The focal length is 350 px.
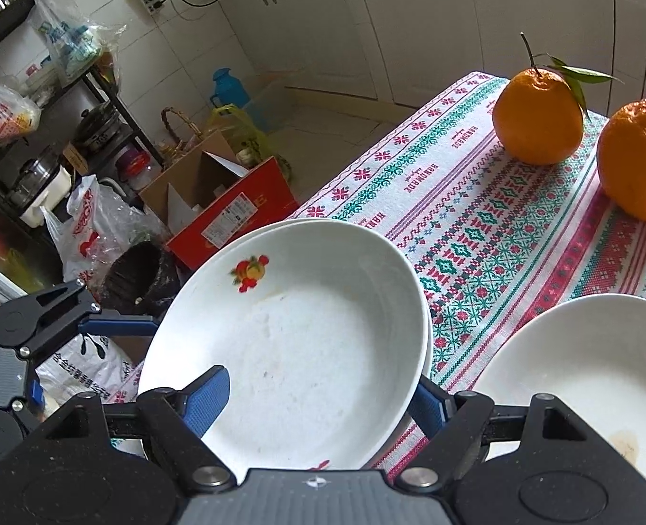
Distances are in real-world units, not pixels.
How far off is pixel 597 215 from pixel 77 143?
1555 millimetres

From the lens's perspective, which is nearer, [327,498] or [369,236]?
[327,498]

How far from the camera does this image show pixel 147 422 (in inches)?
2.86

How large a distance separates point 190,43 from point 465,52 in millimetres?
1212

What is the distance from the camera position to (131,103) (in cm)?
131.1

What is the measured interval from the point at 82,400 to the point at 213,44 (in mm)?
1783

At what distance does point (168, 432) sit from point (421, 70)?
3.907 feet

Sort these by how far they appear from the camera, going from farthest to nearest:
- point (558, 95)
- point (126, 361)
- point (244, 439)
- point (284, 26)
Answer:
point (284, 26)
point (126, 361)
point (558, 95)
point (244, 439)

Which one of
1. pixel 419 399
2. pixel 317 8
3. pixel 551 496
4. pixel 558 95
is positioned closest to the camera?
pixel 551 496

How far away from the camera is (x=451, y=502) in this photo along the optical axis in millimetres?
47

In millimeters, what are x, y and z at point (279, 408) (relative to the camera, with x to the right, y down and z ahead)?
(-23, 77, 174)

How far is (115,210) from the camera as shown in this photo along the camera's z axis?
3.137ft

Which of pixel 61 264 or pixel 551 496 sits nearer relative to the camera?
pixel 551 496

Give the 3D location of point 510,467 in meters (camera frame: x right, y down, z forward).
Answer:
(0.036, 0.038, 0.052)

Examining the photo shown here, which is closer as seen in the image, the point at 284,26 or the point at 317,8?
the point at 317,8

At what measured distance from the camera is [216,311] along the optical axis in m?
0.238

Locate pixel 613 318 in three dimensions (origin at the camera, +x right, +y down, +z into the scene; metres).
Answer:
(0.160, 0.026, 0.143)

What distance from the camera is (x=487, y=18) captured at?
0.678 meters

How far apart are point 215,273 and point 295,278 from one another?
0.060 m

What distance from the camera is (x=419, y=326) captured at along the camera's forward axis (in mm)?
150

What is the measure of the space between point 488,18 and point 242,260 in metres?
0.910

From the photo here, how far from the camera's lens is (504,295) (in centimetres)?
20.1

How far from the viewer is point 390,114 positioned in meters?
1.261
